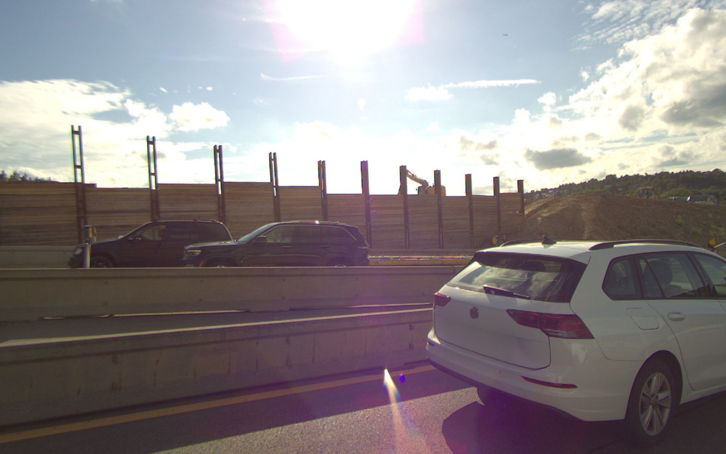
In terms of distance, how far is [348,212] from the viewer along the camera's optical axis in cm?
2774

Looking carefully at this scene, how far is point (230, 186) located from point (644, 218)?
115 ft

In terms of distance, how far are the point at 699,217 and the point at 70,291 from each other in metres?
53.9

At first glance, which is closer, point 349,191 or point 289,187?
point 289,187

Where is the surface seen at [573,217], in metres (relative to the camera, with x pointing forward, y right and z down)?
(34.01, 16.72, -0.77)

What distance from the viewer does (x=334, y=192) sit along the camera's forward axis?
27273 millimetres

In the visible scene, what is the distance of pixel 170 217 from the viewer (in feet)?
73.3

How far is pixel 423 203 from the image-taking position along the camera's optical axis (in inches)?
1217

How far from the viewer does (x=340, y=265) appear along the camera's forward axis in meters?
8.79

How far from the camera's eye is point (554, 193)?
43.2 metres

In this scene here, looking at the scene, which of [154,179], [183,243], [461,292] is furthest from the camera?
[154,179]

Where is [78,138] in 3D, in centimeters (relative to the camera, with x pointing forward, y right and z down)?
(2044, -1299, -389)

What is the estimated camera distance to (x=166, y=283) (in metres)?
7.80

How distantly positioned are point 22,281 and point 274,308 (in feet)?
13.1

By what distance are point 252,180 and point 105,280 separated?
57.3 ft

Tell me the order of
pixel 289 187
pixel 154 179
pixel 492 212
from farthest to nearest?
pixel 492 212
pixel 289 187
pixel 154 179

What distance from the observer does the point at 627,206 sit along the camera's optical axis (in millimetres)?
38724

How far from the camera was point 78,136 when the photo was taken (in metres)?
20.4

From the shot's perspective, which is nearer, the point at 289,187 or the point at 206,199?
the point at 206,199

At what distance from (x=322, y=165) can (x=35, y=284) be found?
66.9 ft

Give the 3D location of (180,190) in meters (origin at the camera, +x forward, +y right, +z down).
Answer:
(22.66, -9.33, -1.80)

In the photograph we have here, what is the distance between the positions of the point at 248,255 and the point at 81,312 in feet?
12.7

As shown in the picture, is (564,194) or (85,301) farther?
(564,194)
